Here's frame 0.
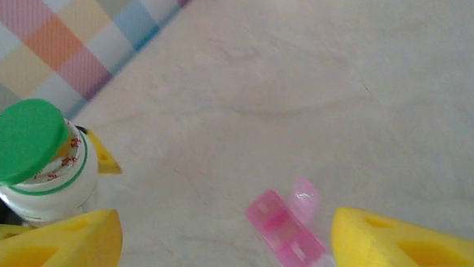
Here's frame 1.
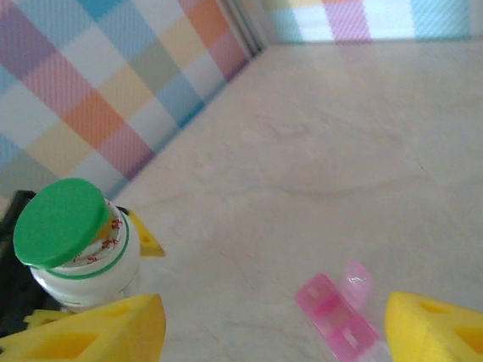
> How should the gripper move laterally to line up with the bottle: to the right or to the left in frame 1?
Left
